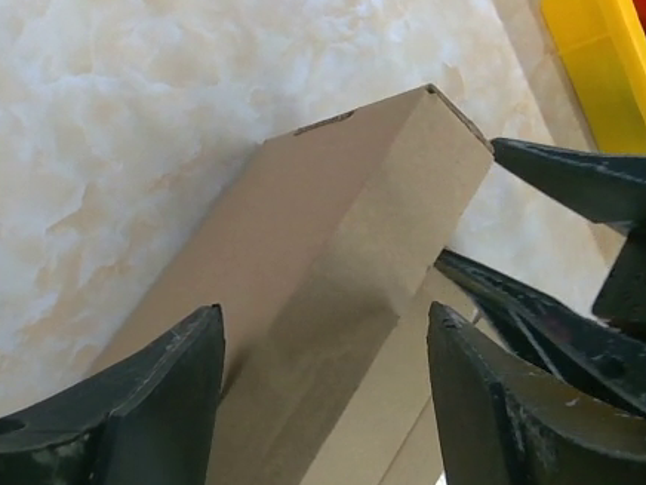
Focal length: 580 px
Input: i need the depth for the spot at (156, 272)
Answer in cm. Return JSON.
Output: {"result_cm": 26.7}
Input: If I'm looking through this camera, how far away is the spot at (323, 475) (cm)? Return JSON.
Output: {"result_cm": 30.1}
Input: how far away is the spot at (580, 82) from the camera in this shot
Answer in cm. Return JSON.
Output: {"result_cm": 36.5}
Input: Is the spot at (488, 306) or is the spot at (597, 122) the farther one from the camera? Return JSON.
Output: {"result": "spot at (597, 122)"}
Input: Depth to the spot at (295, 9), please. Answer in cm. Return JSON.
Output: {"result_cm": 29.6}
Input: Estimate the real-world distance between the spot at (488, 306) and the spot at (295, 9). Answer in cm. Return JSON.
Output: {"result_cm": 17.7}
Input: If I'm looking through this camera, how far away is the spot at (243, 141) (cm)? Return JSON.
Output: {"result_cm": 28.4}
